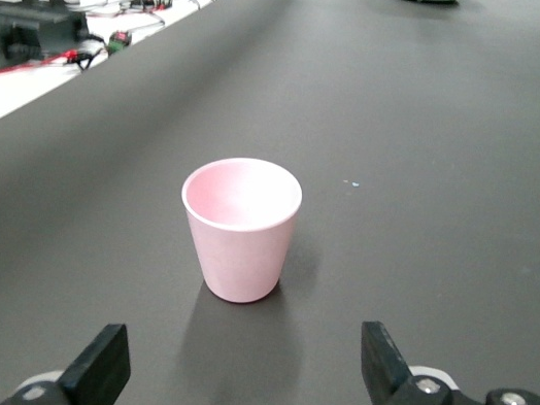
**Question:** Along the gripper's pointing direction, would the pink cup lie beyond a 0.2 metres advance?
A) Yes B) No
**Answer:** B) No

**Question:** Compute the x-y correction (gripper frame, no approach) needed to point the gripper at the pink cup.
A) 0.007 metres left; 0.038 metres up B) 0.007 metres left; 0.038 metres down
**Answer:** A) 0.007 metres left; 0.038 metres up

